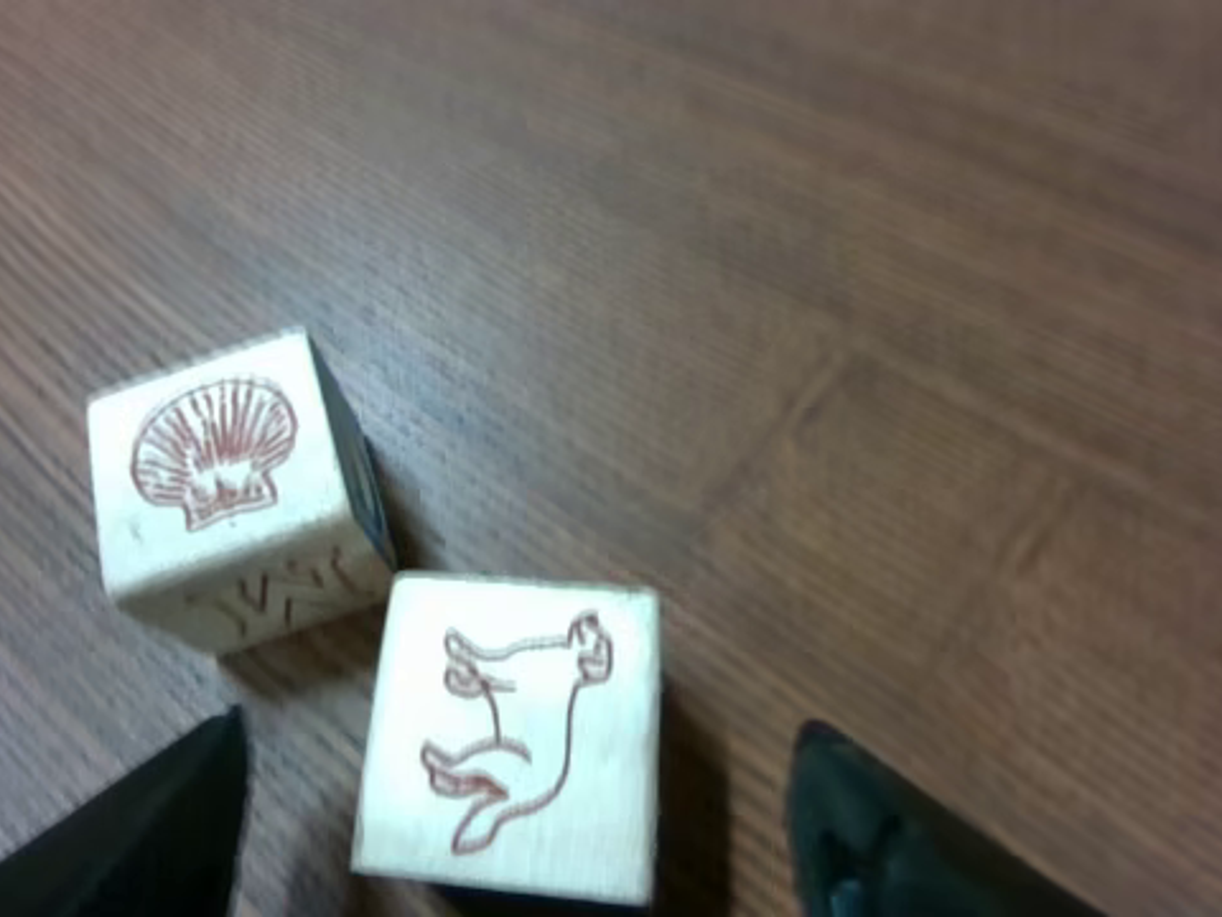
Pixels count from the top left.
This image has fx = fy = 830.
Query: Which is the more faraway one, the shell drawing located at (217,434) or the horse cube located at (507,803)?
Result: shell drawing
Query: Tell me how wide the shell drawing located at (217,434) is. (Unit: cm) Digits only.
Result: 2.1
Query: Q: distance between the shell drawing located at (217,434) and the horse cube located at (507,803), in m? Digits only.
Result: 0.056
